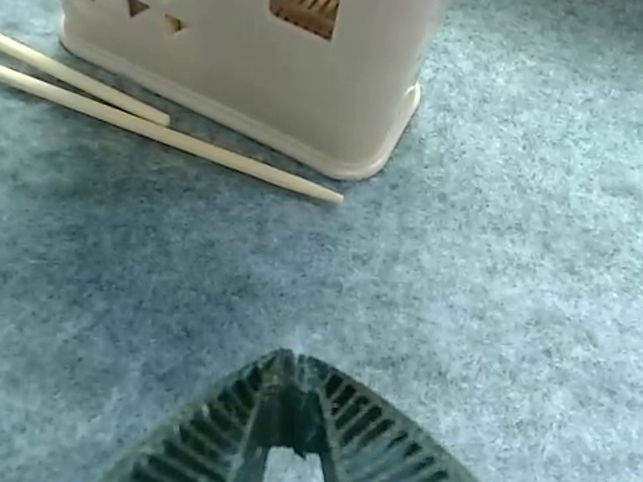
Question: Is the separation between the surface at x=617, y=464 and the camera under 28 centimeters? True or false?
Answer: true

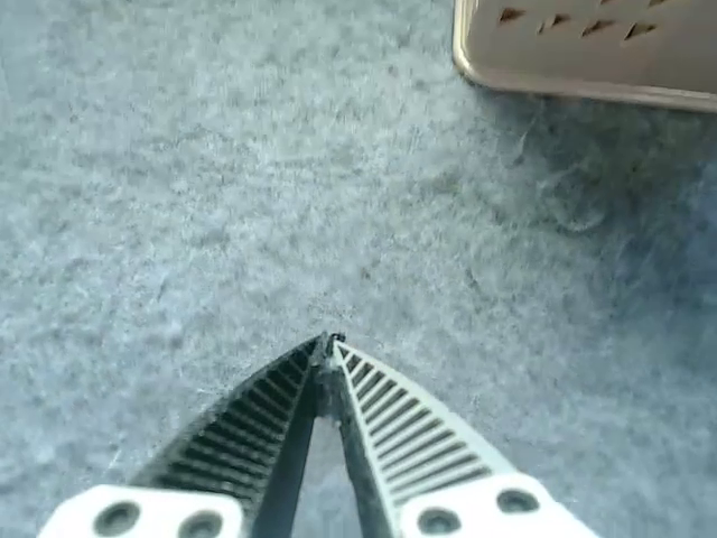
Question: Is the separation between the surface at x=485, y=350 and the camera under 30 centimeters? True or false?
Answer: true

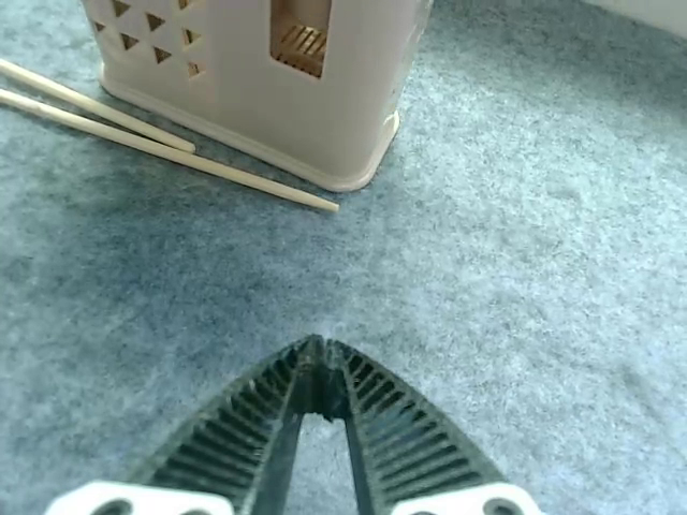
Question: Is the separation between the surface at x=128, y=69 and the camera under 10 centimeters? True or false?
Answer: false

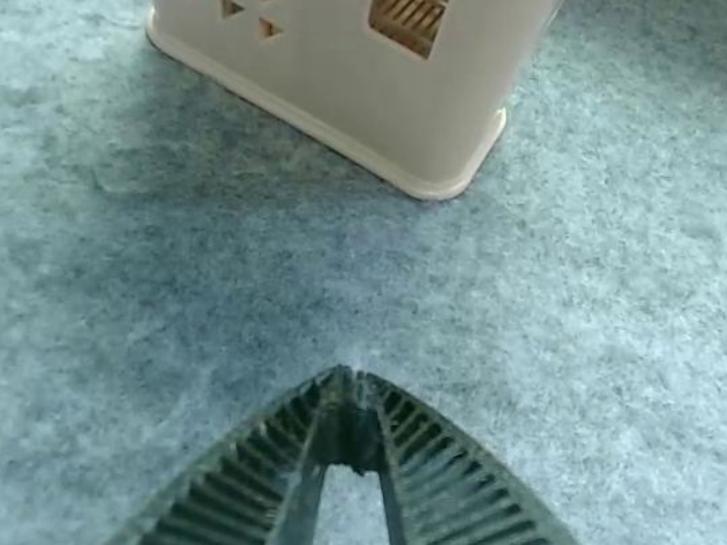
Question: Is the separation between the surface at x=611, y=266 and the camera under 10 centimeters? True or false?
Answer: false

